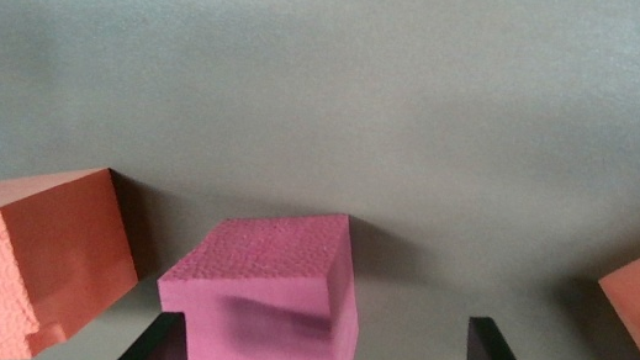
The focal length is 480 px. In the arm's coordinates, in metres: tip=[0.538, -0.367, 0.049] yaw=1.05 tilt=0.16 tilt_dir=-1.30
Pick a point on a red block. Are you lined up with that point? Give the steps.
Red block: pixel (46, 259)
Where the gripper would land: (327, 341)
Gap right in the image ~ -0.108 m
Gap up in the image ~ 0.023 m
Image right, in the arm's axes = (cos(yaw), sin(yaw)) = (cos(1.05), sin(1.05)) = (0.498, 0.867)
Image up, in the arm's axes = (-sin(yaw), cos(yaw)) = (-0.867, 0.498)
Move = gap right * image right + gap up * image up = -0.108 * (0.498, 0.867) + 0.023 * (-0.867, 0.498) = (-0.074, -0.082) m
New position = tip + move = (0.538, -0.367) + (-0.074, -0.082) = (0.464, -0.449) m
Distance to move = sqrt((-0.074)**2 + (-0.082)**2) = 0.110 m
Lined up (within 0.02 m)? 0.110 >= 0.02, so no
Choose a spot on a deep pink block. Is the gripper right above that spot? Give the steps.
Deep pink block: pixel (264, 290)
Where the gripper would land: (327, 341)
Gap right in the image ~ -0.020 m
Gap up in the image ~ 0.020 m
Image right, in the arm's axes = (cos(yaw), sin(yaw)) = (cos(1.05), sin(1.05)) = (0.498, 0.867)
Image up, in the arm's axes = (-sin(yaw), cos(yaw)) = (-0.867, 0.498)
Move = gap right * image right + gap up * image up = -0.020 * (0.498, 0.867) + 0.020 * (-0.867, 0.498) = (-0.027, -0.007) m
New position = tip + move = (0.538, -0.367) + (-0.027, -0.007) = (0.511, -0.374) m
Distance to move = sqrt((-0.027)**2 + (-0.007)**2) = 0.028 m
Lined up (within 0.02 m)? 0.028 >= 0.02, so no
